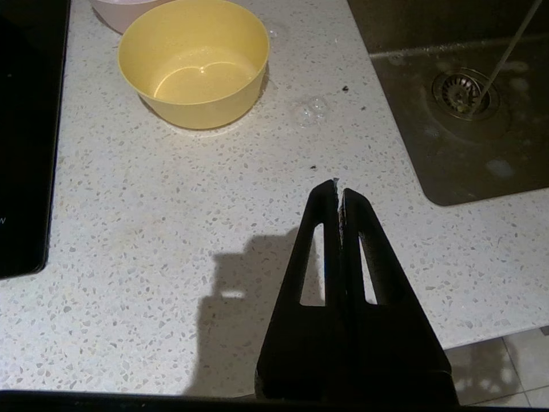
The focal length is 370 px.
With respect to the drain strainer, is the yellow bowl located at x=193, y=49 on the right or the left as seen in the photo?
left

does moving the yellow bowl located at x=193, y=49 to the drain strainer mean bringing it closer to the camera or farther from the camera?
farther

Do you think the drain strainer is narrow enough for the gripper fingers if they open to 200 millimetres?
yes

